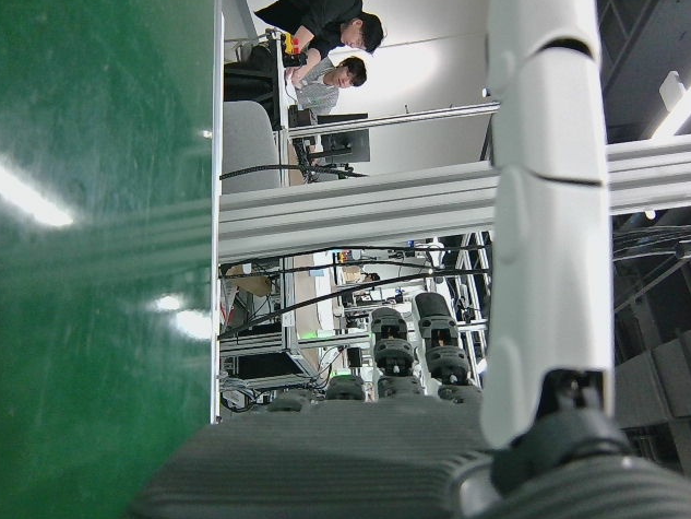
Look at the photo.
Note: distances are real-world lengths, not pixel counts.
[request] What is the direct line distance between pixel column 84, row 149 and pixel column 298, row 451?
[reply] Roughly 0.146 m in a straight line.
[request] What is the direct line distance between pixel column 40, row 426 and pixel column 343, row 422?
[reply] Roughly 0.094 m in a straight line.
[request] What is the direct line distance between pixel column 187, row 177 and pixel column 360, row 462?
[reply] Roughly 0.245 m in a straight line.
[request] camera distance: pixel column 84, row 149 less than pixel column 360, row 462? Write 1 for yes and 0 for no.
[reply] 0
